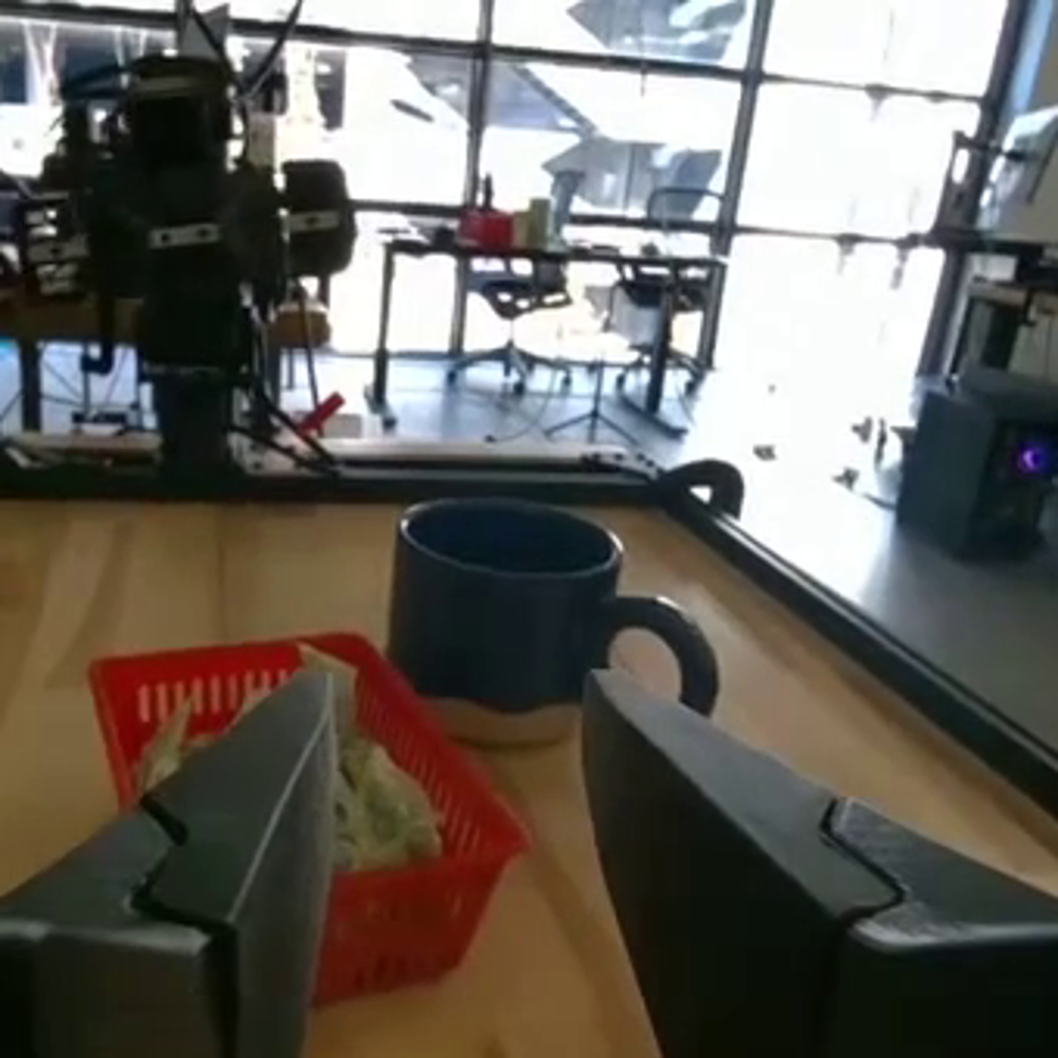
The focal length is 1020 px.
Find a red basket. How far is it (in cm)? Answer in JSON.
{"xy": [402, 919], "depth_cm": 29.9}
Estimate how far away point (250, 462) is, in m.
0.774
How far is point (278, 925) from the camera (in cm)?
7.2
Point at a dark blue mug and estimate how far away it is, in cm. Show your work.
Pixel: (511, 611)
Opposite edges: (390, 622), (692, 622)
Apparent size = 692 − 390 = 302 px
Actual size ≈ 13.3 cm
Distance = focal length × actual size / apparent size = 1020 × 13.3 / 302 = 44.9 cm
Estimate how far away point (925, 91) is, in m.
4.359
